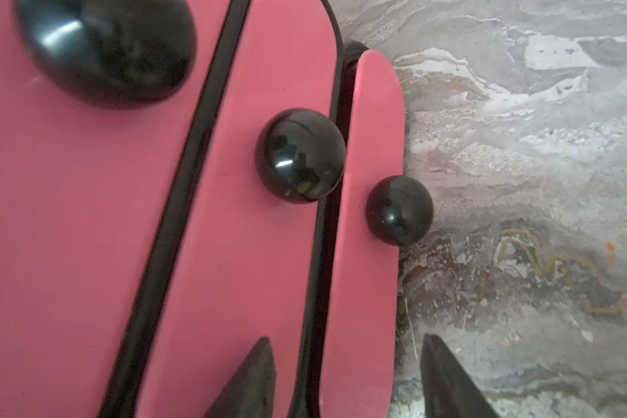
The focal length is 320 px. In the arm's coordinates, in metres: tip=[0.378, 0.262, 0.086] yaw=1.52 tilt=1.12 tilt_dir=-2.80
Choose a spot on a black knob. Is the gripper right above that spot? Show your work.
Black knob: at (100, 7)
Spot straight below the gripper: (449, 361)
Offset right in the picture ≈ 0.001 m
Offset up in the picture ≈ 0.055 m
Picture right, in the arm's axes = (cos(yaw), sin(yaw)) = (cos(1.52), sin(1.52)) = (0.051, 0.999)
Picture up, in the arm's axes = (-sin(yaw), cos(yaw)) = (-0.999, 0.051)
Move = offset right × picture right + offset up × picture up = 0.001 × (0.051, 0.999) + 0.055 × (-0.999, 0.051) = (-0.055, 0.004) m
Target = tip + move = (0.378, 0.262) + (-0.055, 0.004) = (0.323, 0.266) m
Distance to move = √((-0.055)² + 0.004²) = 0.055 m
Lined up (within 0.02 m)? 0.055 ≥ 0.02, so no
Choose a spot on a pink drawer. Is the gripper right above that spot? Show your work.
Pink drawer: at (238, 290)
Spot straight below the gripper: (449, 361)
Offset right in the picture ≈ -0.019 m
Offset up in the picture ≈ 0.015 m
Picture right, in the arm's axes = (cos(yaw), sin(yaw)) = (cos(1.52), sin(1.52)) = (0.051, 0.999)
Picture up, in the arm's axes = (-sin(yaw), cos(yaw)) = (-0.999, 0.051)
Move = offset right × picture right + offset up × picture up = -0.019 × (0.051, 0.999) + 0.015 × (-0.999, 0.051) = (-0.016, -0.018) m
Target = tip + move = (0.378, 0.262) + (-0.016, -0.018) = (0.362, 0.244) m
Distance to move = √((-0.016)² + (-0.018)²) = 0.024 m
Lined up (within 0.02 m)? 0.024 ≥ 0.02, so no
